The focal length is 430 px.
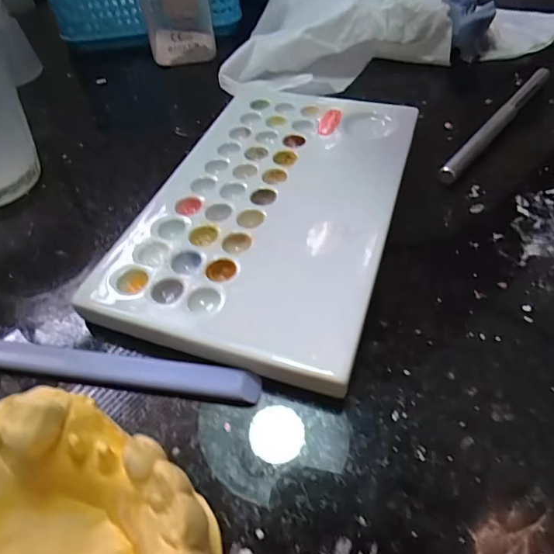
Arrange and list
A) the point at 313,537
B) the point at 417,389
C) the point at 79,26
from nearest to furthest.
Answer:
the point at 313,537, the point at 417,389, the point at 79,26

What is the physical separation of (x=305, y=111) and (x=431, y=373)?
145mm

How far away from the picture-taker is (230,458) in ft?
0.387

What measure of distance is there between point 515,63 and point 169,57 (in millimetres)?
217

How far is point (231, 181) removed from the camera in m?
0.182

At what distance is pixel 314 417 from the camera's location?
0.124 metres

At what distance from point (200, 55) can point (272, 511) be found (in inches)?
10.73

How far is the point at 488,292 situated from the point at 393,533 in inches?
3.38

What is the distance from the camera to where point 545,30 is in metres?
0.281

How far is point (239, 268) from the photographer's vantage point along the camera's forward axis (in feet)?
0.489

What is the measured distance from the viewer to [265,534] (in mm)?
106

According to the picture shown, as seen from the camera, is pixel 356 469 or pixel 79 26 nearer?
pixel 356 469

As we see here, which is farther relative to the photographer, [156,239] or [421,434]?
[156,239]

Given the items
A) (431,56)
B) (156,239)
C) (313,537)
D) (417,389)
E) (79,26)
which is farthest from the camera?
(79,26)

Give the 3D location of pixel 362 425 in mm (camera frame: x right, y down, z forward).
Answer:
(24, 42, 122)

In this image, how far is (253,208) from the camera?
0.558 ft

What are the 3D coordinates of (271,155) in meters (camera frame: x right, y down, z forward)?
(-0.002, -0.054, 0.191)

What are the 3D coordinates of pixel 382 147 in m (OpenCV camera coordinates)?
(0.047, -0.057, 0.191)

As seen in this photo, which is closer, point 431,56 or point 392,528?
point 392,528

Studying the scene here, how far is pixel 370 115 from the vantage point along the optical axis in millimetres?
210

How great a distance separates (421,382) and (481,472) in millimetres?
28

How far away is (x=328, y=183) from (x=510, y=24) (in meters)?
0.217

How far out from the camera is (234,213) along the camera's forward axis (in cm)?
16.8
